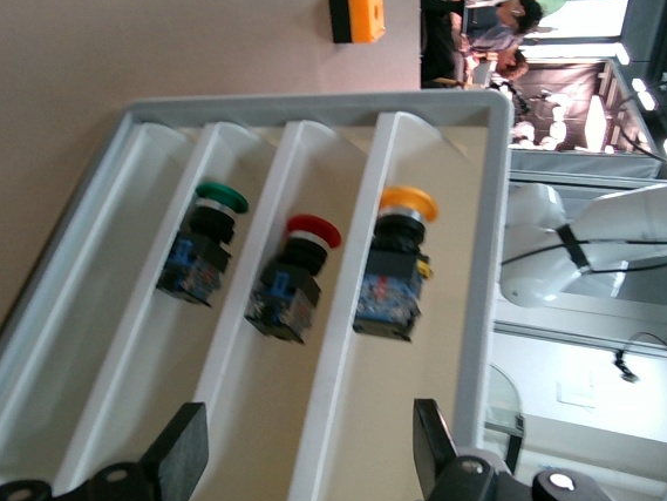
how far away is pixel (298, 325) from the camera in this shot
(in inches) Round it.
11

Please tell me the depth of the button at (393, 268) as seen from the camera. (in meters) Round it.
0.24

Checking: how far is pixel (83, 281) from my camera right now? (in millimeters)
308

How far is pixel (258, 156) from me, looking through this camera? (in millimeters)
336

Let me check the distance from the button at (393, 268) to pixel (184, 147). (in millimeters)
208

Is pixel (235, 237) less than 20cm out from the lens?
nope

